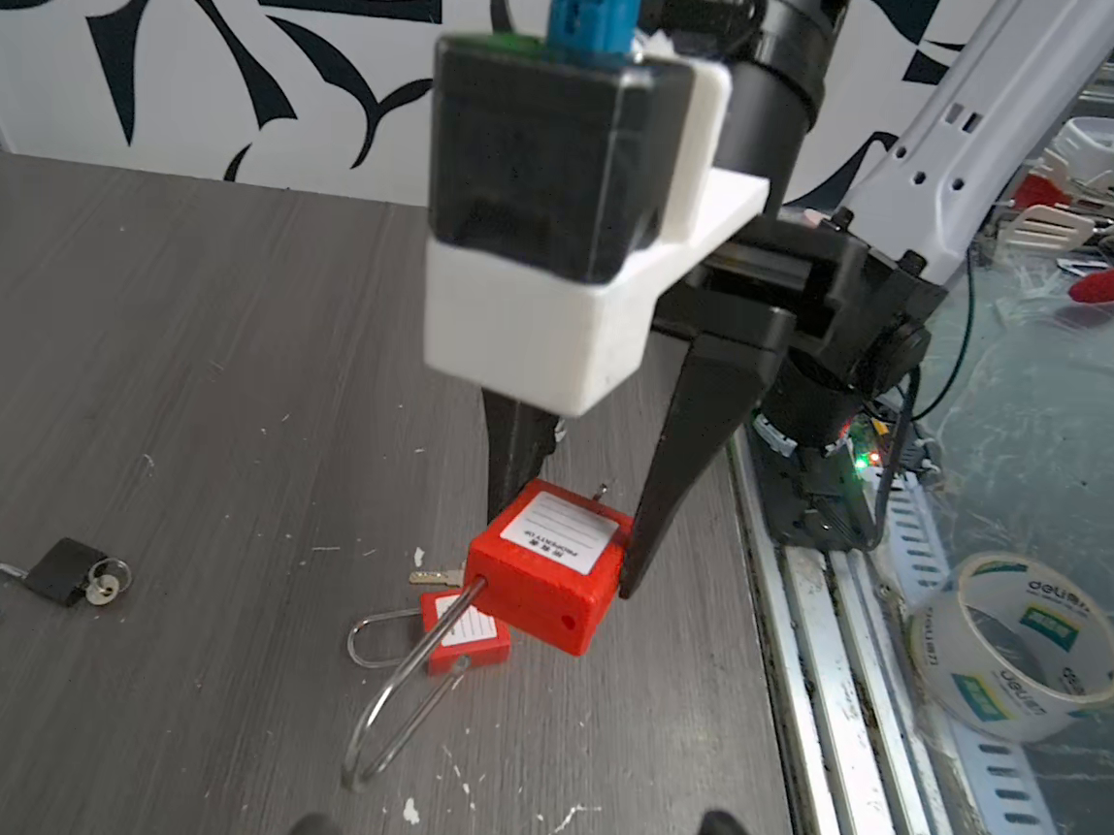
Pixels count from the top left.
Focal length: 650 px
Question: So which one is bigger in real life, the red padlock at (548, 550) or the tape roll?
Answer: tape roll

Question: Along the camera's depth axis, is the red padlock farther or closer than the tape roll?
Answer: closer

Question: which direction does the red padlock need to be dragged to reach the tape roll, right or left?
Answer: right

